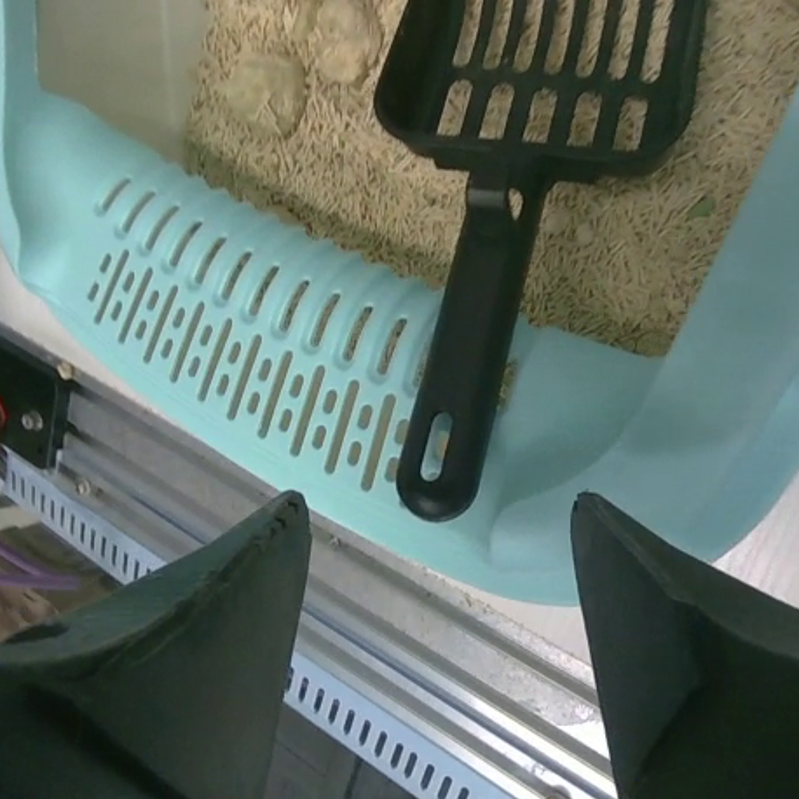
Input: Two claims: the grate @ (238, 334) is to the left of the metal rail @ (412, 700), or the grate @ (238, 334) is to the right of the metal rail @ (412, 700), from the camera's view. Which direction appears in the true claim: left or right?
Output: left
Input: If a ripple spread out evenly in all directions from the camera, which object would it pass first, the metal rail @ (412, 700) or the grate @ (238, 334)?
Output: the grate
Input: Suppose the picture were reflected as in a mirror. Where would the grate @ (238, 334) sit relative to the gripper, left or right?
Output: right
